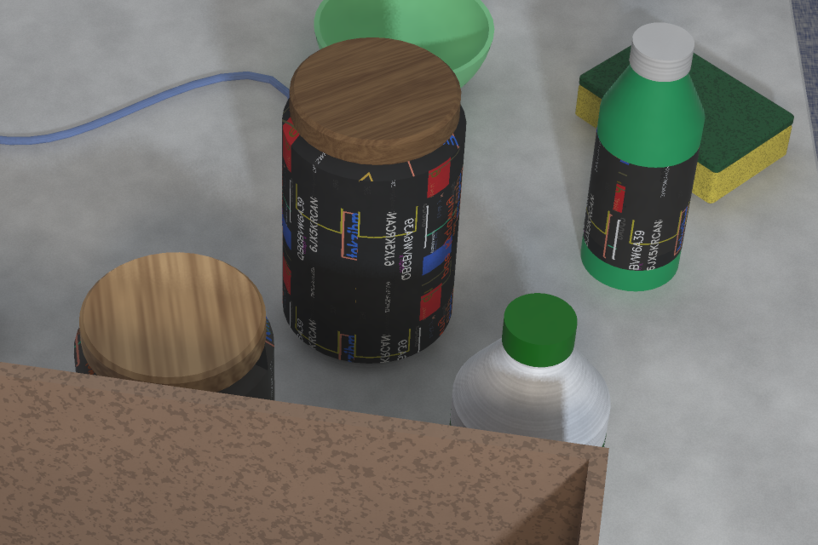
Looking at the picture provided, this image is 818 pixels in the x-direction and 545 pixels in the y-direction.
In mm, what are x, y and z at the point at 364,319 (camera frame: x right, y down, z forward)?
(-22, 23, 1005)

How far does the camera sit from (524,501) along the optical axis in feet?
2.594

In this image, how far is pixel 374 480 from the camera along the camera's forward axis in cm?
79.6

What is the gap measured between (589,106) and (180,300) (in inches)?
13.19

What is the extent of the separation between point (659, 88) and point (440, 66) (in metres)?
0.110

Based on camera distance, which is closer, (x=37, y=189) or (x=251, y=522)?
(x=251, y=522)

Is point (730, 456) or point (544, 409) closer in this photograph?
point (544, 409)

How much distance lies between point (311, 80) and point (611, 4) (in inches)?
13.76

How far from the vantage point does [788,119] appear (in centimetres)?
114.1

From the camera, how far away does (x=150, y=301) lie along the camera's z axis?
3.021ft

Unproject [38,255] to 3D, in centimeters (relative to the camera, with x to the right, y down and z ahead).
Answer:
(-19.3, -0.9, 108.1)

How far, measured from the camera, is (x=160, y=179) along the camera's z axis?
112.8 centimetres

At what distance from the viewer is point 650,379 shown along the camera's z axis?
103.5cm

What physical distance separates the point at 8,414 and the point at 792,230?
0.487 metres

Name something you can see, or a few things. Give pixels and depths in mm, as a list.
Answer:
- bottle (644, 163): 1020 mm

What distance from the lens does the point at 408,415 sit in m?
1.010

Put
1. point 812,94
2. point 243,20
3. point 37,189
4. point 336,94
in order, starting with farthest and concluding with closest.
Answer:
point 812,94 > point 243,20 > point 37,189 > point 336,94

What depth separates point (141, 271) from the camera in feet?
3.065
